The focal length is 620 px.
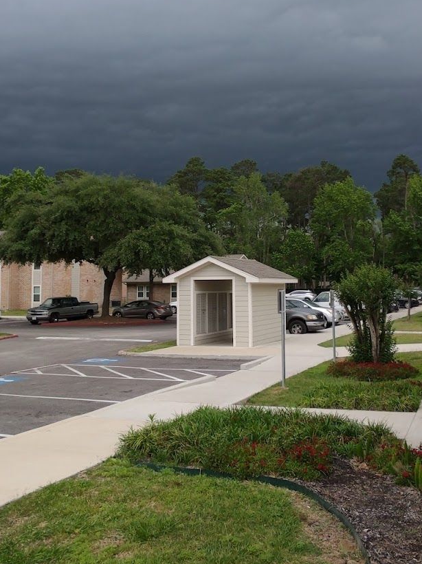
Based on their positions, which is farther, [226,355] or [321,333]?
[321,333]

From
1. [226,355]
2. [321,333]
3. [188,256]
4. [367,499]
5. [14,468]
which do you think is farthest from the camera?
[188,256]

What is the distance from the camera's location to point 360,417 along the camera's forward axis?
9367 millimetres

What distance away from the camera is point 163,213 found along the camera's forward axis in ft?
130

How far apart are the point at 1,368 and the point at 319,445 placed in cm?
1239

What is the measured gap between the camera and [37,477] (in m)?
6.89

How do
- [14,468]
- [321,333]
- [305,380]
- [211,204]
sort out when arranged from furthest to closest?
[211,204]
[321,333]
[305,380]
[14,468]

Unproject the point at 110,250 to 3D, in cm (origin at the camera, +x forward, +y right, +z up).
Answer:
(3647, -588, 185)

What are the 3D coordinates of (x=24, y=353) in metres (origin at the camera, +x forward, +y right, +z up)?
(21.57, -6.44, -2.45)

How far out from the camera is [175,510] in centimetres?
577

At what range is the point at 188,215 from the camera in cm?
4128

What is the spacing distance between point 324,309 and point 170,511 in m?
28.2

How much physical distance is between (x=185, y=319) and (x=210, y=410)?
44.3 feet

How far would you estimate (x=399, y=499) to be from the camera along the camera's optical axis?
5.78 metres

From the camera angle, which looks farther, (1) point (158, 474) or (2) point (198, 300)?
(2) point (198, 300)

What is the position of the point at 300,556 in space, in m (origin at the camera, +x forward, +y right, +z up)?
(4.79, 0.68, -2.09)

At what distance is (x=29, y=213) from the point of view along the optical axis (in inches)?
1501

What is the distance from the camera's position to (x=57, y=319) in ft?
132

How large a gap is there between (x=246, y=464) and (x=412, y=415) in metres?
3.90

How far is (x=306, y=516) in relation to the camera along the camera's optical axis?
5.65 meters

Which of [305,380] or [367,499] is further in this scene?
[305,380]

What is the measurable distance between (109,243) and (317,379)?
26.6 m

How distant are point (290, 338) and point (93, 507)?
2056cm
